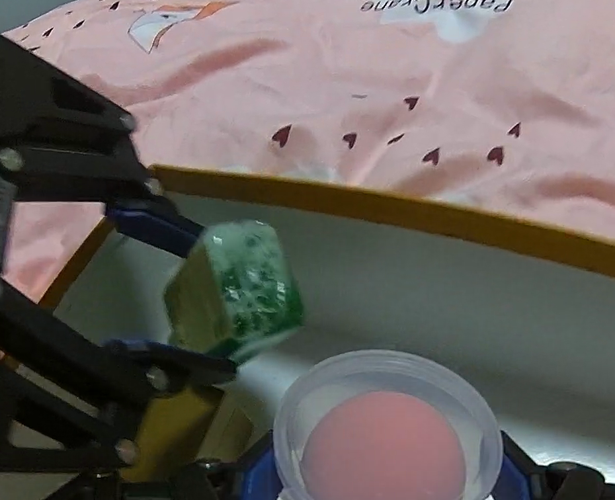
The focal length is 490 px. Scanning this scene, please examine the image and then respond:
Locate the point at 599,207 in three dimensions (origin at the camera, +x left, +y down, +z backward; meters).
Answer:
(-0.163, -0.029, -0.246)

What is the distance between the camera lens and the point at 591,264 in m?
0.154

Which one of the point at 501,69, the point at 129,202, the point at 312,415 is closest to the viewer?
the point at 312,415

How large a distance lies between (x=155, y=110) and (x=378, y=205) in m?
0.263

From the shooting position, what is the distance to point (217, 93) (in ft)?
1.169

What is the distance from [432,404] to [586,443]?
5.24 inches

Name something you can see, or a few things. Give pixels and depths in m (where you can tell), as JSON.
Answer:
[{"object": "sheet", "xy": [495, 77], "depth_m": 0.387}, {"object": "clear plastic cup", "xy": [386, 458]}, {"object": "bottle", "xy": [237, 292], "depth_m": 0.171}]

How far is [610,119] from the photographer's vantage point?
1.113 ft

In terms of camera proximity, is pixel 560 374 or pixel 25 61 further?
pixel 560 374

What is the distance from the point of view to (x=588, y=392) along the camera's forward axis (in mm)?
205

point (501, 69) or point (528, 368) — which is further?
point (501, 69)

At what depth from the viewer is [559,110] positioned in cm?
35.2

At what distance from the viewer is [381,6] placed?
506 mm

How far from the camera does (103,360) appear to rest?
13.2 centimetres

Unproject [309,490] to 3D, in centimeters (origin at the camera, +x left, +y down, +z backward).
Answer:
(0.1, 5.9, -11.3)

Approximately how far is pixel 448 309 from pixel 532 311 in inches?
1.51

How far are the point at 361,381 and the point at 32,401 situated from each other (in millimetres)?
89

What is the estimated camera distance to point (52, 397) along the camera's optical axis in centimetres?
11.3
